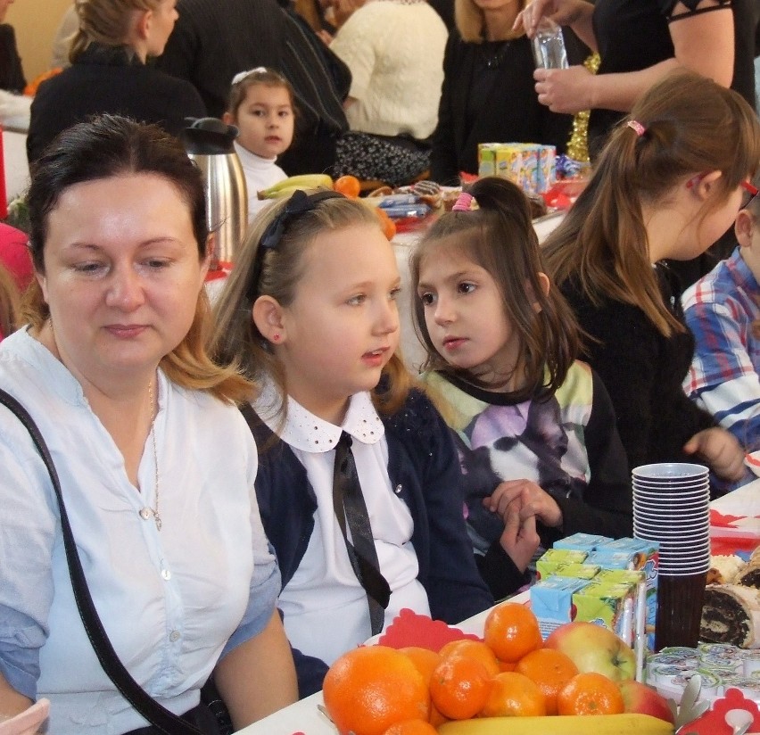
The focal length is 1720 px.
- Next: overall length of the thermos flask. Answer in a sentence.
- It's about 0.26 metres long.
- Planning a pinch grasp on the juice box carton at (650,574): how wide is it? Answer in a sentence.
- That'd be about 0.05 metres.
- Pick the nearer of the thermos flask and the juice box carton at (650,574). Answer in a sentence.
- It's the juice box carton.
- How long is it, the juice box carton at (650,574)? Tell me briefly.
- around 0.10 metres
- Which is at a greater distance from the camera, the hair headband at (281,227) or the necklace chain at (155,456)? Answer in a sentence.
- The hair headband is further away.
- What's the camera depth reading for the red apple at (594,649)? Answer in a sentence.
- The depth is 1.45 metres.
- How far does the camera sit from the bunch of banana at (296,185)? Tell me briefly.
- Depth: 3.34 metres.
